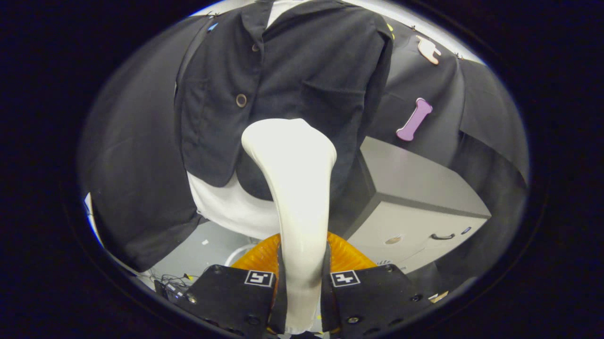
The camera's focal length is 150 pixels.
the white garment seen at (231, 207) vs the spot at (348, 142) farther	The white garment seen at (231, 207).
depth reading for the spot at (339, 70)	6.8 inches.
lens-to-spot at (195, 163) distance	10.0 inches.
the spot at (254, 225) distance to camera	12.2 inches.
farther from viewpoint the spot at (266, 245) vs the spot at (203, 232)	The spot at (203, 232).
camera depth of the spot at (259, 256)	3.5 inches.
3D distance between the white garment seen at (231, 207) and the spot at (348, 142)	11.1 inches.
